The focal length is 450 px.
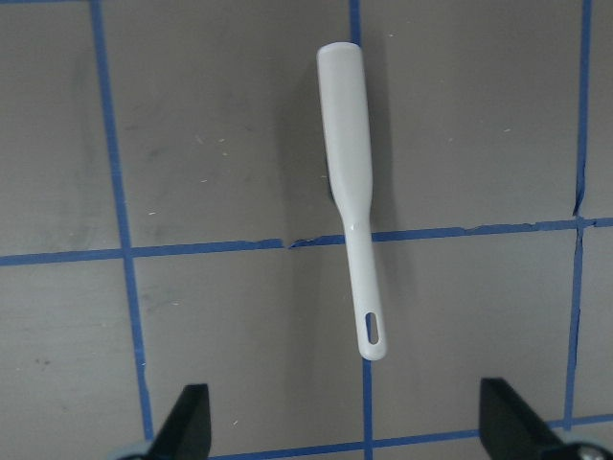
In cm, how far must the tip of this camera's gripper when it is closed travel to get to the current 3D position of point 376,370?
34.1

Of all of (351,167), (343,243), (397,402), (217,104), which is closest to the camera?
(351,167)

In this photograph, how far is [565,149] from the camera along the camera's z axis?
0.456 m

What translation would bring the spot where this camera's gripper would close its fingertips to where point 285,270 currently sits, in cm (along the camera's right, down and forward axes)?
(-3.5, -1.8, 29.3)

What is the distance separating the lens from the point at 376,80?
1.402 ft

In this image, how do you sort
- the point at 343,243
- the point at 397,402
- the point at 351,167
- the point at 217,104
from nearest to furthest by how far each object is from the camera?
the point at 351,167
the point at 217,104
the point at 343,243
the point at 397,402

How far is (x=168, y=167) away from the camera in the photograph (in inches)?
16.73

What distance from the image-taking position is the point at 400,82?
0.429 metres

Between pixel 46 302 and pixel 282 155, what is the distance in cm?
27.4

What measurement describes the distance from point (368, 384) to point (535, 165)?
29.1cm

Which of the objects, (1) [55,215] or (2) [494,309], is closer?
(1) [55,215]

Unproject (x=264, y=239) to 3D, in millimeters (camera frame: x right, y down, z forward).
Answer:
(-43, 7, 445)

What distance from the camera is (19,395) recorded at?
452 mm

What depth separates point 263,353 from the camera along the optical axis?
0.467m

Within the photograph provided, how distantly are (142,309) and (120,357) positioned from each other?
0.189ft

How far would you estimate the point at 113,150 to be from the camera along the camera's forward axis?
41.8 centimetres

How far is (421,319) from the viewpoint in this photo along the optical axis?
0.476 meters

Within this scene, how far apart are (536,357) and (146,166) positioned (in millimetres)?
465

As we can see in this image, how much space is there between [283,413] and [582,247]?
14.54 inches

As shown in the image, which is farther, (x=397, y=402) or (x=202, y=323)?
(x=397, y=402)

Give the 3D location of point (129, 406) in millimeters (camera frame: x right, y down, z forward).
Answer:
(-187, 183, 465)

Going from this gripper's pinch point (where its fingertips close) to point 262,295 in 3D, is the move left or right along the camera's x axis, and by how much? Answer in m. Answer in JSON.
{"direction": "left", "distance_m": 0.058}

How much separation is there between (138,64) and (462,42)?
1.004 ft

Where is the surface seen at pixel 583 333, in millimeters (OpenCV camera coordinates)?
(310, 114, 497)

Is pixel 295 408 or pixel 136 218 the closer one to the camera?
pixel 136 218

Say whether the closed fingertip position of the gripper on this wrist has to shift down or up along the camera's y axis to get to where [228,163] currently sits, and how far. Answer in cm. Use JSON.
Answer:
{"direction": "up", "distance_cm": 12.4}

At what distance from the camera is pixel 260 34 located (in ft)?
1.346
